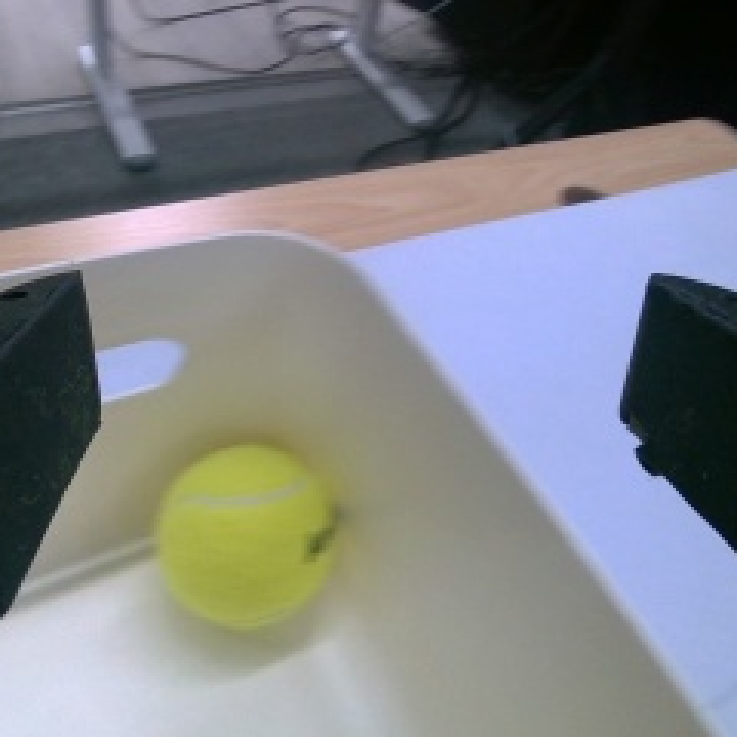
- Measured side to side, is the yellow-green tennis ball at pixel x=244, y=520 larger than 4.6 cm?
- Yes
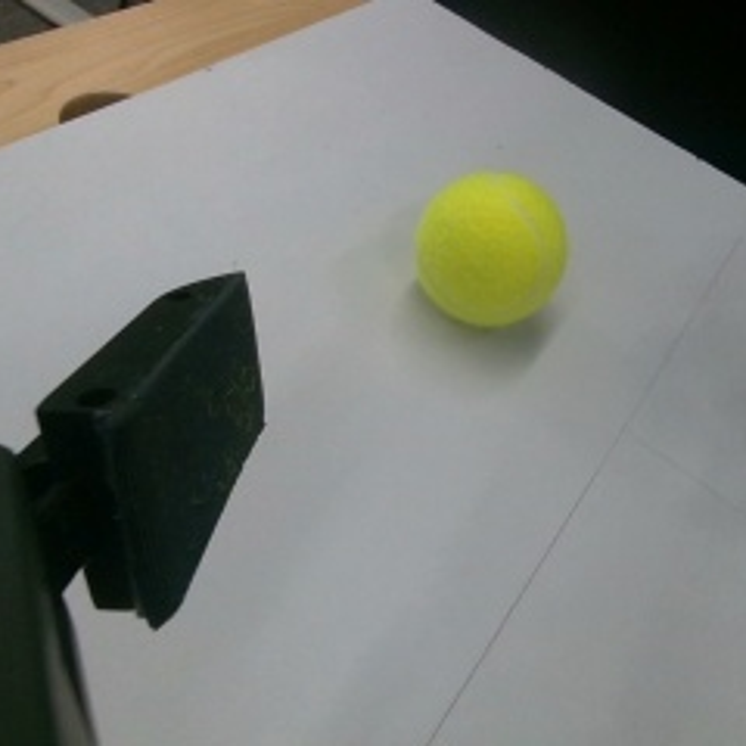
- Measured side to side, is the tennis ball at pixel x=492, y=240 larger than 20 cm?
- No
